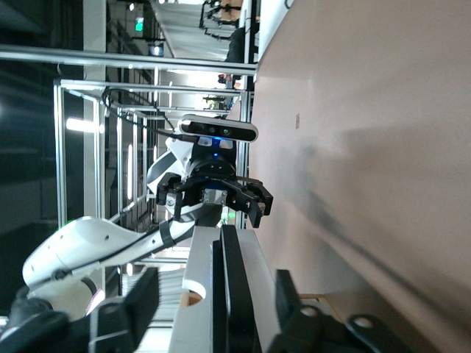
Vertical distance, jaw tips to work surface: 0.167m
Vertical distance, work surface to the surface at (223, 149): 0.158m
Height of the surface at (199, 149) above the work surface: 0.191m
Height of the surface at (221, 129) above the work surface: 0.162m
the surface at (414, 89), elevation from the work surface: 0.000m
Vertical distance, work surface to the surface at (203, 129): 0.187m
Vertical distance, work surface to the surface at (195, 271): 0.182m
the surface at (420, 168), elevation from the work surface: 0.000m
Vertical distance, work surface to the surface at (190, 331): 0.181m
